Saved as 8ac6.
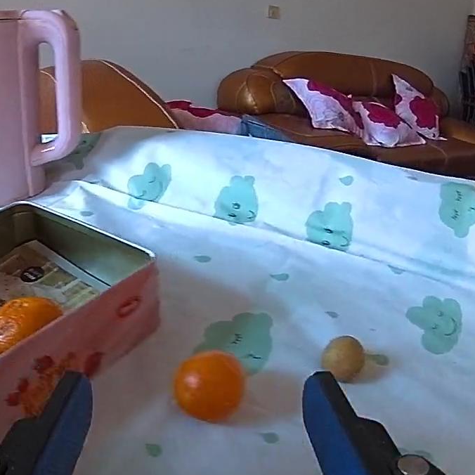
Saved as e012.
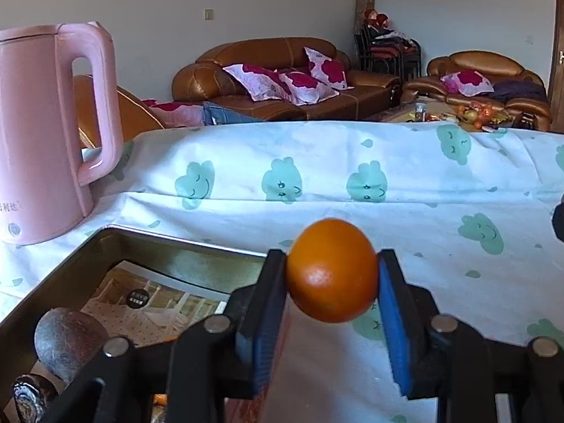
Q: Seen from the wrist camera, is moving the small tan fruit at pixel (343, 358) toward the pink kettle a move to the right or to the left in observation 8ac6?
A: left
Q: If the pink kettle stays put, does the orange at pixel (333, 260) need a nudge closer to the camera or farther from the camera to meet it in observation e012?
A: farther
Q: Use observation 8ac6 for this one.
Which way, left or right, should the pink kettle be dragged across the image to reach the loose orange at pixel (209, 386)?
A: right
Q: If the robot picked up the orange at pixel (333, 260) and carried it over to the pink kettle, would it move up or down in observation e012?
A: up
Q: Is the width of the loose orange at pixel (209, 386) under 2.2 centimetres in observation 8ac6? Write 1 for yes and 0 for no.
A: 0
